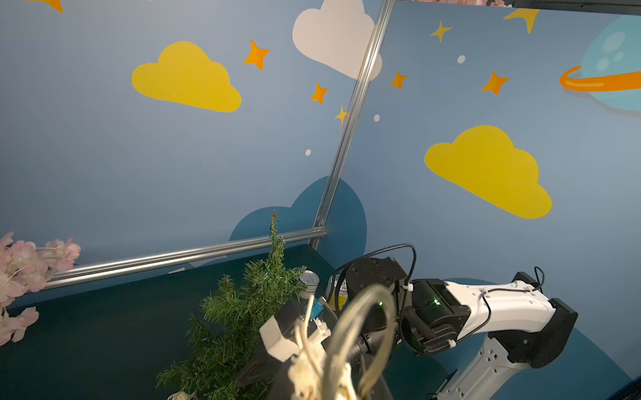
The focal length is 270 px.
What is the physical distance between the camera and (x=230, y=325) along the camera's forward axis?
1.365 ft

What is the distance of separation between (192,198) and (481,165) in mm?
835

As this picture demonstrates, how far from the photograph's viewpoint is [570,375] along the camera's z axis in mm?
640

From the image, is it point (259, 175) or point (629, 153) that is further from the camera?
point (259, 175)

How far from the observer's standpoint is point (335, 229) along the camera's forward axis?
115.4 centimetres

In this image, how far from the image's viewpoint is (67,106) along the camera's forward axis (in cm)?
53.5

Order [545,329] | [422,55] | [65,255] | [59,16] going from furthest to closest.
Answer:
[422,55]
[59,16]
[545,329]
[65,255]

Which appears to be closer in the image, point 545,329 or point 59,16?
point 545,329

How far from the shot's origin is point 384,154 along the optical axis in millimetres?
962

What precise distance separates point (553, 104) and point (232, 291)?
2.644 ft

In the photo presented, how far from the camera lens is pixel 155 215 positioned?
0.752 metres

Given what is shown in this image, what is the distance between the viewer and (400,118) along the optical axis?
90.7 cm

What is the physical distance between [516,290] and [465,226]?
1.264 feet

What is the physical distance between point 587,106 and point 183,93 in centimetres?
92.5

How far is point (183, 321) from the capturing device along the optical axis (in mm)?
681

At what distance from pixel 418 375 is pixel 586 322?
430 millimetres

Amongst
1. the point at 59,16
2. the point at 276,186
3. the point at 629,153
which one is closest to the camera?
the point at 59,16

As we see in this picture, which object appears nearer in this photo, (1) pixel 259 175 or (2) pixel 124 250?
(2) pixel 124 250

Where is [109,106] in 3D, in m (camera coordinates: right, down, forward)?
(-0.441, -0.183, 0.578)

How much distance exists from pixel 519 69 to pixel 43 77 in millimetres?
1018

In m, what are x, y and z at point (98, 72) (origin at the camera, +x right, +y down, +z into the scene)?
(-0.434, -0.234, 0.543)

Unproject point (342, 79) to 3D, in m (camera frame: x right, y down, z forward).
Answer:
(0.077, -0.392, 0.951)

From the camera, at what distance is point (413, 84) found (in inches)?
34.31
